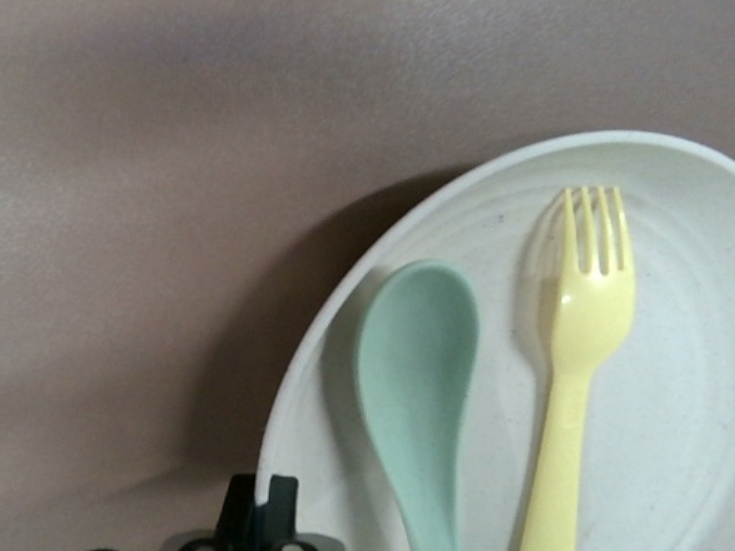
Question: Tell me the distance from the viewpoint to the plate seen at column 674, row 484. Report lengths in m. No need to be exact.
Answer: Around 0.21 meters.

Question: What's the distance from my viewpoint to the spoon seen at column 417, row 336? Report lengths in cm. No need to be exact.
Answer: Around 16 centimeters.

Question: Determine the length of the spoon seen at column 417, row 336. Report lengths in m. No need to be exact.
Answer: Around 0.07 meters.

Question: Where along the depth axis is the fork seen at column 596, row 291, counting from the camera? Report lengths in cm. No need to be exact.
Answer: Around 17 centimeters.

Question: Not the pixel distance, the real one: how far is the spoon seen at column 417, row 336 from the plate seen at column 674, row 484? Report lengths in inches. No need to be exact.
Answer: Around 5 inches.

